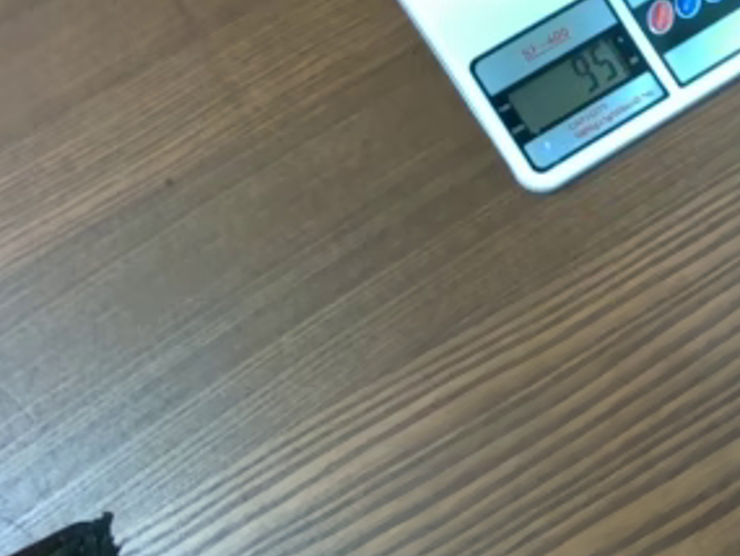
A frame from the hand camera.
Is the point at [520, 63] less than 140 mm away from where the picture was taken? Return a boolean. false
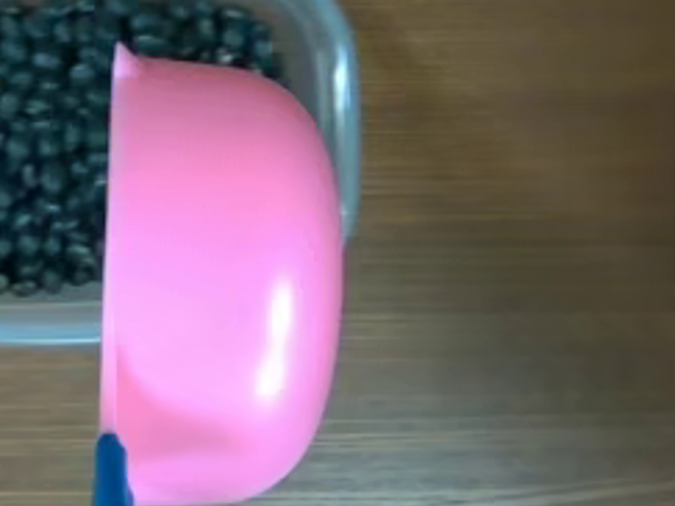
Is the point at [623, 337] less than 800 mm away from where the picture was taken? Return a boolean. true
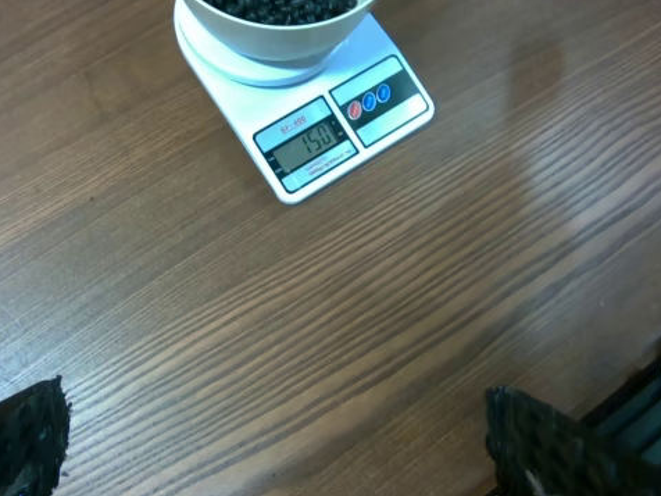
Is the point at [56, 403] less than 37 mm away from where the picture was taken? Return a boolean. false
